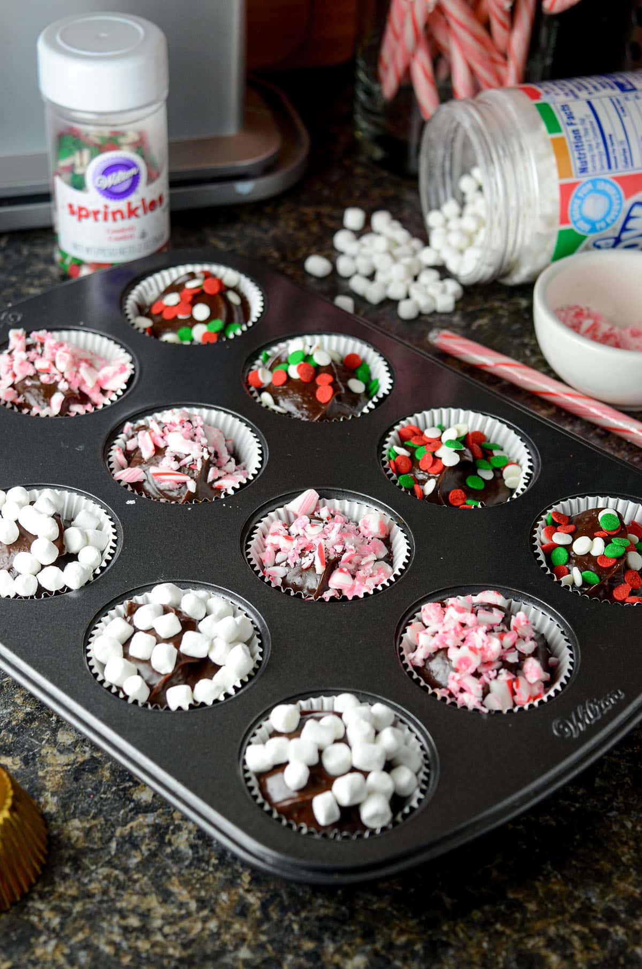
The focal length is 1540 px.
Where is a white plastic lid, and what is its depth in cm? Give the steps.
Position in the image: (103, 63)
Edges: (38, 61), (166, 64)
Size in pixels = √((166 − 38)² + (64 − 61)²) = 128 px
Actual size ≈ 5.8 cm
Depth = focal length × actual size ÷ size in pixels = 1540 × 5.8 ÷ 128 = 69.8 cm
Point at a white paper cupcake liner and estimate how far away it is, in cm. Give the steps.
Position in the image: (335, 832)
Edges: (243, 767), (426, 782)
Size in pixels = √((426 − 243)² + (782 − 767)²) = 184 px
Actual size ≈ 6.7 cm
Depth = focal length × actual size ÷ size in pixels = 1540 × 6.7 ÷ 184 = 56.1 cm
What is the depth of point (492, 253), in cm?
78.1
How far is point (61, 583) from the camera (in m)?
0.610
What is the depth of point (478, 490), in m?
0.674
